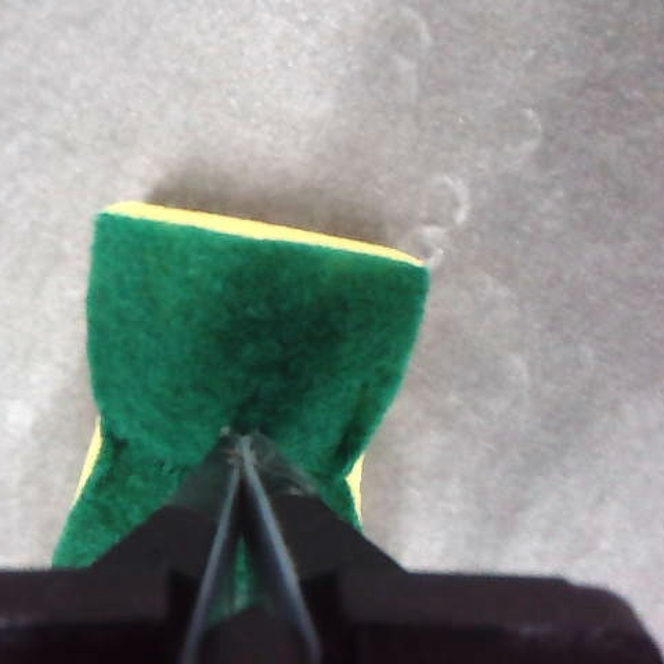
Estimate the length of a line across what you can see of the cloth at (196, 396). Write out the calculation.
Real span ≈ 6.7 cm
Opposite edges: (91, 383), (381, 420)
Apparent span = sqrt((381 - 91)^2 + (420 - 383)^2) = 292 px
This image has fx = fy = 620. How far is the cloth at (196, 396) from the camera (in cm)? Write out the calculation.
Distance = focal length * real span / apparent span = 620 * 6.7 / 292 = 14.2 cm
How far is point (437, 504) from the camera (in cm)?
15.9
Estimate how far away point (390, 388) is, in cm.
14.2
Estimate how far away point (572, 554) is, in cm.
15.9
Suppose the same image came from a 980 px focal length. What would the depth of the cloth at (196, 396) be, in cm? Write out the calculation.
Distance = focal length * real span / apparent span = 980 * 6.7 / 292 = 22.5 cm
